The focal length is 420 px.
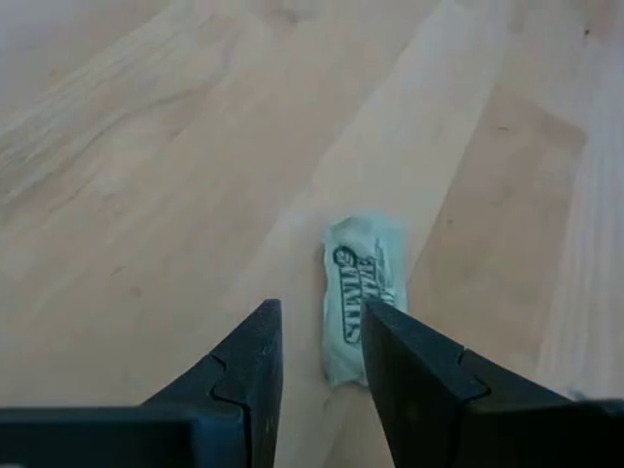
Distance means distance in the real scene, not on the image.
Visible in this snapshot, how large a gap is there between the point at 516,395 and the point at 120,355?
0.293 feet

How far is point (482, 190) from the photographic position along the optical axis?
169 millimetres

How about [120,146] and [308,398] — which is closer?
[308,398]

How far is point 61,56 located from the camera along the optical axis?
0.484 ft

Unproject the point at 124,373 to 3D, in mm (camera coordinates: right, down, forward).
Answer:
(-47, 35, 102)

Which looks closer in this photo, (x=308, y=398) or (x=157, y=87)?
(x=308, y=398)

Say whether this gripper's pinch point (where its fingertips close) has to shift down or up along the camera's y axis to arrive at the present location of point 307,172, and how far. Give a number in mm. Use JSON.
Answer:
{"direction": "up", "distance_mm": 42}

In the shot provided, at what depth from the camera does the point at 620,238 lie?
17.5 cm

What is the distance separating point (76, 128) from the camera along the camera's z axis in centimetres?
13.4

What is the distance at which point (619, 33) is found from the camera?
0.265 meters

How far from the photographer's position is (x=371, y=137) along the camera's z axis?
6.60 inches

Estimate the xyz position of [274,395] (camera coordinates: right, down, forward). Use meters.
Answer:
(-0.008, 0.033, 0.084)

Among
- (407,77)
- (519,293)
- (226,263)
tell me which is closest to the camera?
(226,263)

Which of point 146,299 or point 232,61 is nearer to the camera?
point 146,299

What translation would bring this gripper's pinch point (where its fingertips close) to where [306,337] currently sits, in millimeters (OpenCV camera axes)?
(-4, 9, 10)

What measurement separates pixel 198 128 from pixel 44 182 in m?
0.053

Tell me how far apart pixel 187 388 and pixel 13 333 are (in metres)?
0.068

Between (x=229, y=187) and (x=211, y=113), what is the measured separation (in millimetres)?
33

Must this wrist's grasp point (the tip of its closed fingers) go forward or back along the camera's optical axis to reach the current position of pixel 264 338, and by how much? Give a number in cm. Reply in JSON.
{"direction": "back", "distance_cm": 3.0}

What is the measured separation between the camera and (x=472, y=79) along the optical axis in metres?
0.204

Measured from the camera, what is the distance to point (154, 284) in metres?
0.115

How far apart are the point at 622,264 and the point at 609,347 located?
0.128 ft

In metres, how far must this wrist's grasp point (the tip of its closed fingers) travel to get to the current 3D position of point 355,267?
0.026

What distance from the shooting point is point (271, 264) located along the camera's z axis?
0.421ft

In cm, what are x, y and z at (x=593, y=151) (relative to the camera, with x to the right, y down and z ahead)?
(12.7, -3.7, 20.0)

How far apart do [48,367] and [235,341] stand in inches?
2.18

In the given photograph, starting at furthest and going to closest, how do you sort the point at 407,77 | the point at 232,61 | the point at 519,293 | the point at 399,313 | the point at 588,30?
the point at 588,30 > the point at 407,77 > the point at 232,61 > the point at 519,293 > the point at 399,313
